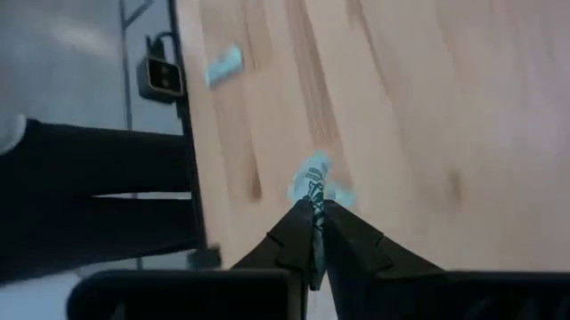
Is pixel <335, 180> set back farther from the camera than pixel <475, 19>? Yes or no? Yes
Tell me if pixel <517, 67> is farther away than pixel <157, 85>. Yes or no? No
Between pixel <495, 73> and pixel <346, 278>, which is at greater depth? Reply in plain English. Pixel <495, 73>.
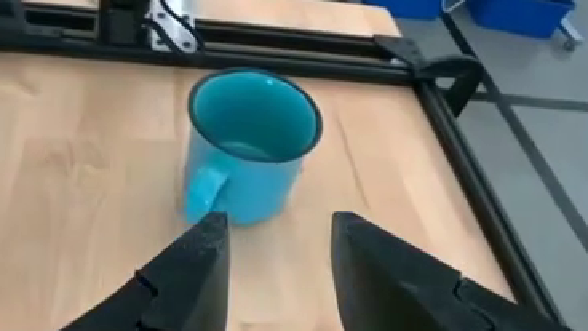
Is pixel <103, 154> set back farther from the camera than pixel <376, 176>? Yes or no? No
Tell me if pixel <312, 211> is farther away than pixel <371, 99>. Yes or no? No
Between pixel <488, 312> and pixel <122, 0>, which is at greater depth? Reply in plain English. Pixel <122, 0>.
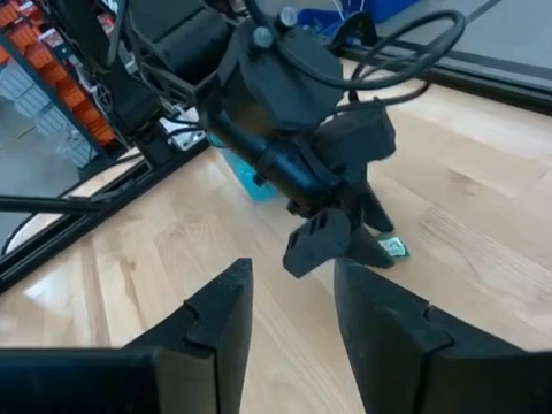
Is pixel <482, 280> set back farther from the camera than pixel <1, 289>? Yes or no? No
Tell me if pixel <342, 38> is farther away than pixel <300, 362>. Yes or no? Yes
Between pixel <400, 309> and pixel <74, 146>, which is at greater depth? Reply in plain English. Pixel <74, 146>.
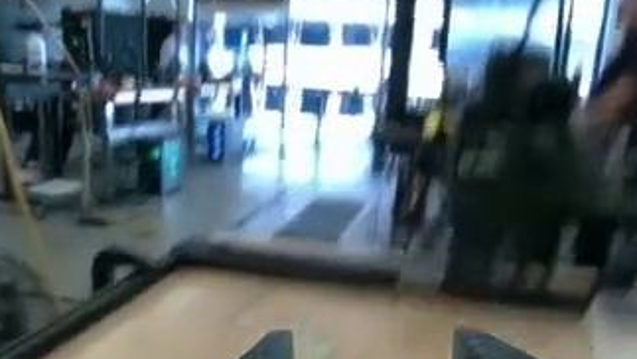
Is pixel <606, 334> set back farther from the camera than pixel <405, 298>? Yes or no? No
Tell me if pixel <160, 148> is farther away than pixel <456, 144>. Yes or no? Yes
